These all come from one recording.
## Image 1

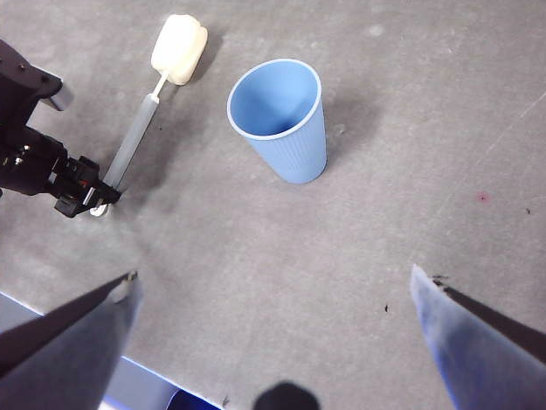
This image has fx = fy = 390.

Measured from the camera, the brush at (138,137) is 47.3 cm away.
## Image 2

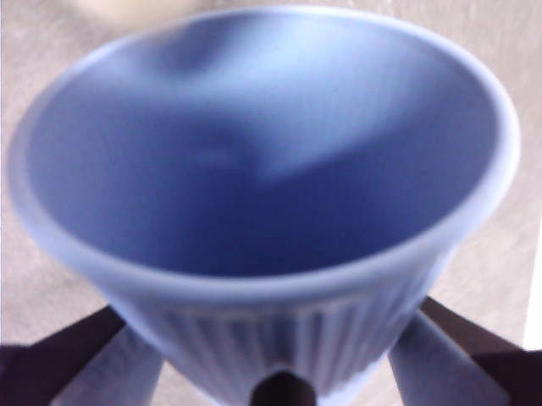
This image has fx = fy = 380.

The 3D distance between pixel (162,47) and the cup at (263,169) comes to 4.7 cm.
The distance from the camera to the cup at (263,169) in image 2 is 12.8 cm.
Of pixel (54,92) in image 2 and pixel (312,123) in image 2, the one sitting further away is pixel (312,123) in image 2.
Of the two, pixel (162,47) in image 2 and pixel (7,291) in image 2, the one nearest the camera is pixel (162,47) in image 2.
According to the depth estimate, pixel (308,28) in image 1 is 49.7 cm from the camera.
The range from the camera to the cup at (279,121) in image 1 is 38.9 cm.
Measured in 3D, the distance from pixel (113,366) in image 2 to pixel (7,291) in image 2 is 11.9 cm.
